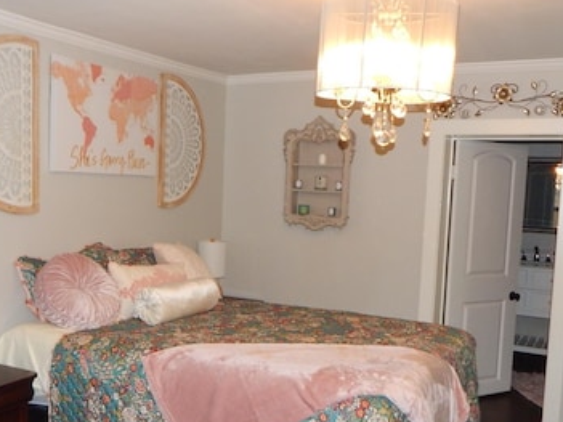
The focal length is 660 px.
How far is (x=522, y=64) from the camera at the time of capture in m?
4.45

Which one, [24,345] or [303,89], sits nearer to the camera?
[24,345]

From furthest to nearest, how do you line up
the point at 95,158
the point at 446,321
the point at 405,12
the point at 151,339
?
the point at 446,321 > the point at 95,158 > the point at 151,339 > the point at 405,12

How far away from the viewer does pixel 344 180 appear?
16.2 ft

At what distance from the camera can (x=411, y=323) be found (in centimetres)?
375

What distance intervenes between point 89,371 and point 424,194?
2716 millimetres

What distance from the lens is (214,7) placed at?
3.23m

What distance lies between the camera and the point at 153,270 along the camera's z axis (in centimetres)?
380

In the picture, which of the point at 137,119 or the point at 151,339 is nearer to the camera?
the point at 151,339

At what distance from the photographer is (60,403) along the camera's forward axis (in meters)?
3.10

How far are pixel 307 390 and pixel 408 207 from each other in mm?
2447

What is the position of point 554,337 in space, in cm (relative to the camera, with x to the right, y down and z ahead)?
(177, 83, 437)

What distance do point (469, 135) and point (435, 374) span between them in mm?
2251

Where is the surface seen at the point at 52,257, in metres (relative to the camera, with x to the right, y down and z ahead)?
(-1.34, 0.27, 3.74)

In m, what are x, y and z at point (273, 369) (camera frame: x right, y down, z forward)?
(-0.03, 0.66, 2.71)

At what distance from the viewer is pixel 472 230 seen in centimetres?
498

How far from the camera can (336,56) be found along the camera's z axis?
2514 millimetres

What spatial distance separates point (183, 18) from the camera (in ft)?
11.3

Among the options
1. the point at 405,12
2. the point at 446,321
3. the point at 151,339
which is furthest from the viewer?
the point at 446,321

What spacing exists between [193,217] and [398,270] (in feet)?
5.19

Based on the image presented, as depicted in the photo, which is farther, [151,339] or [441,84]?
[151,339]

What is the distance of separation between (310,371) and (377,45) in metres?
1.29

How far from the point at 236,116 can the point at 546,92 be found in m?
2.24
